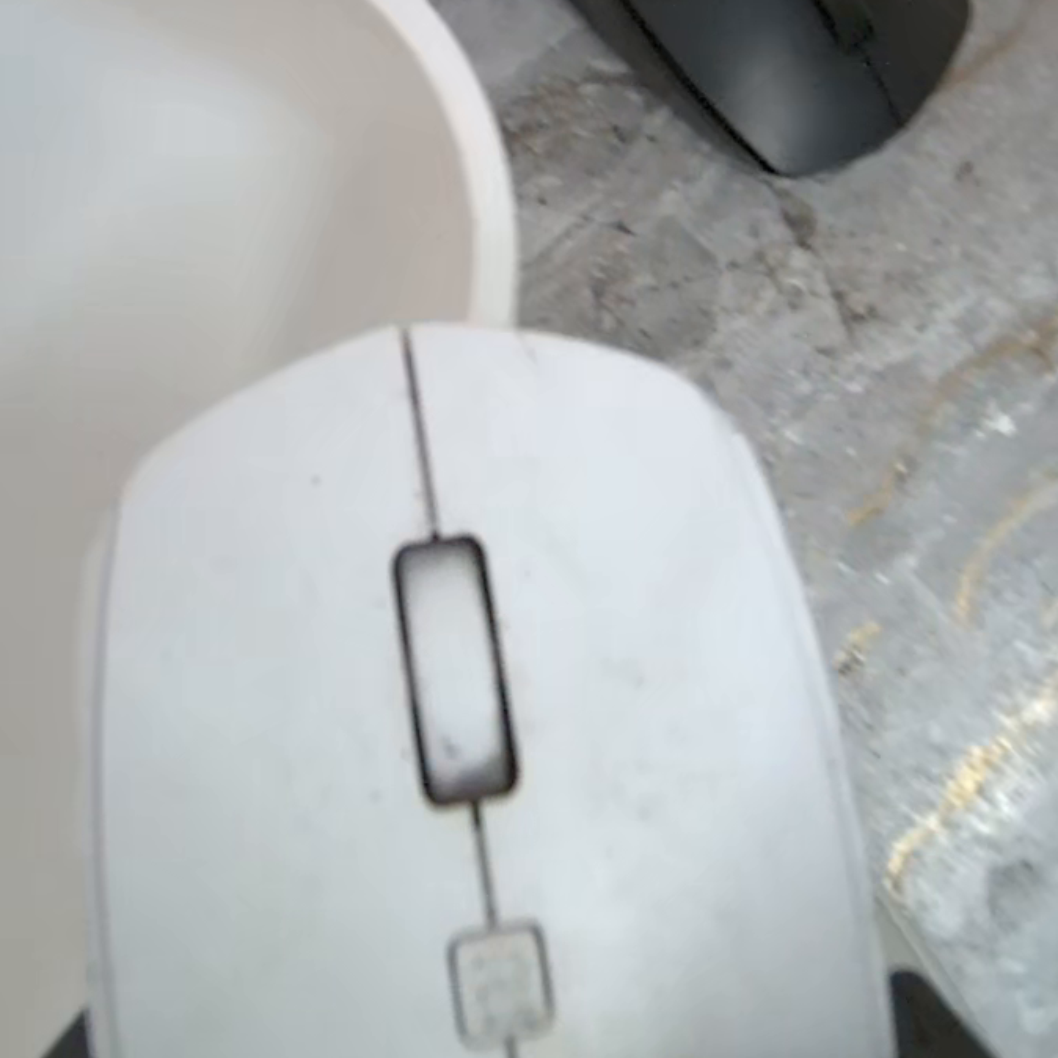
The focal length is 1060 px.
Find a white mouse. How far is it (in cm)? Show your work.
Position in the image: (490, 1017)
Opposite edges: (93, 839), (855, 828)
Apparent size = sqrt((855 - 93)**2 + (839 - 828)**2) = 762 px
Actual size ~ 5.2 cm
Depth = focal length * actual size / apparent size = 1060 * 5.2 / 762 = 7.2 cm
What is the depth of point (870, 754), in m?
0.19
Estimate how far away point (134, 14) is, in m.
0.20
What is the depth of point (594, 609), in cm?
7.5
